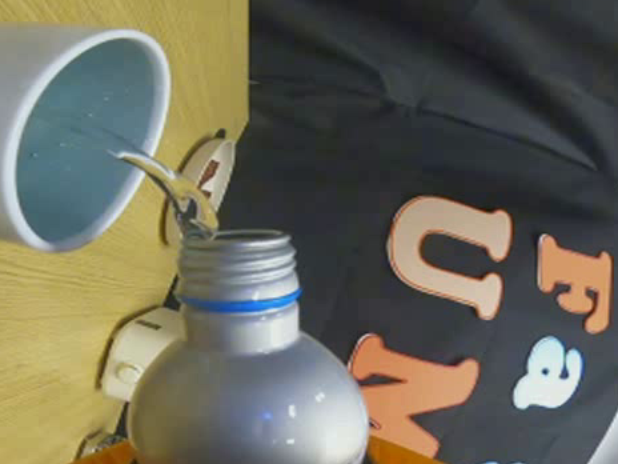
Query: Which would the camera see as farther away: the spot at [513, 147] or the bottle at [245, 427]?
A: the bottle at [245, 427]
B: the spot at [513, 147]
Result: B
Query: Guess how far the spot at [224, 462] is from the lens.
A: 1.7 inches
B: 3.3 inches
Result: B
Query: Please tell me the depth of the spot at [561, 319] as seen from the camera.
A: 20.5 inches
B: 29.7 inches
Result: B
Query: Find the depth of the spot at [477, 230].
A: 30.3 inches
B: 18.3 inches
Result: A
